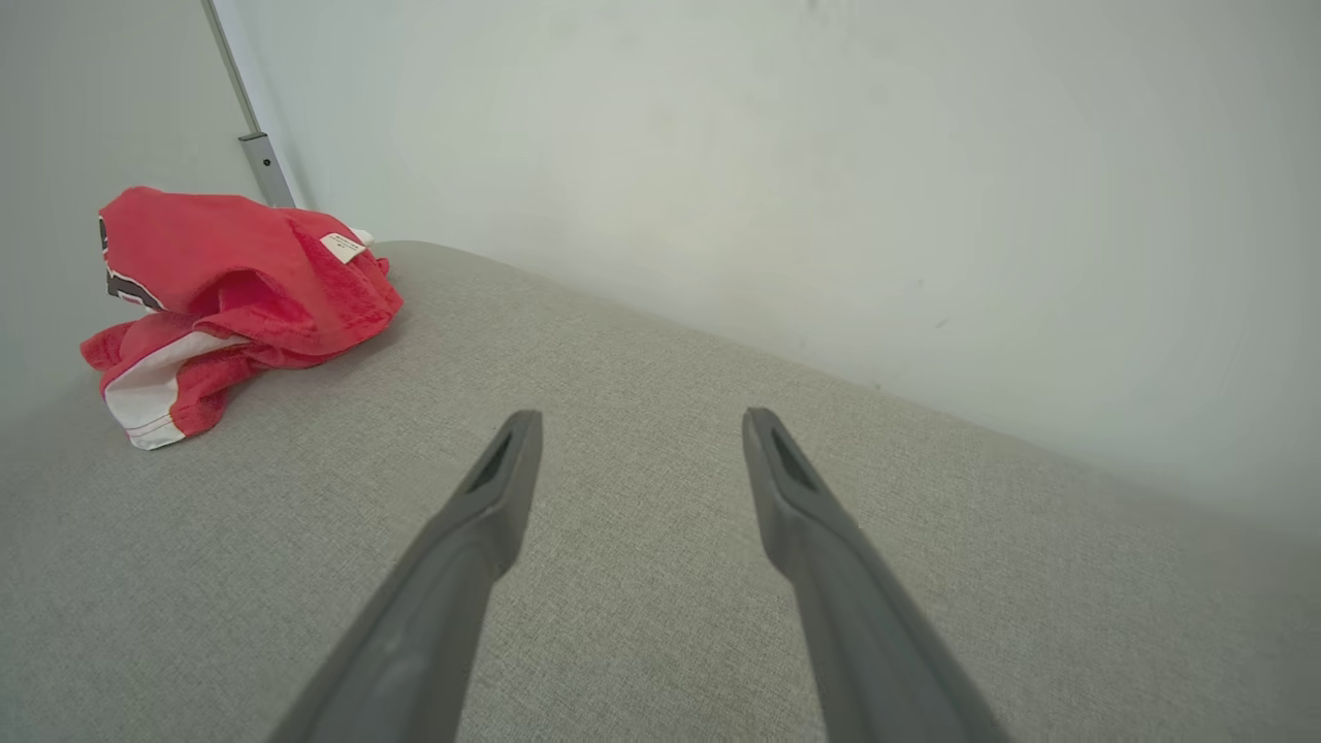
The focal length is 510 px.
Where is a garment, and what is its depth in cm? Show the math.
Location: (259, 285)
Endpoints: (168, 193), (266, 368)
Span in the image = √((266 - 168)² + (368 - 193)²) = 201 px
Real span ≈ 12.3 cm
Depth = focal length × real span / span in the image = 510 × 12.3 / 201 = 31.2 cm
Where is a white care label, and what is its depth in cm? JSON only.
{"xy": [342, 246], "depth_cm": 36.7}
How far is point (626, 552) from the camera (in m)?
0.254
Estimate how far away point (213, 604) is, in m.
0.233
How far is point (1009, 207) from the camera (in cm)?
38.9
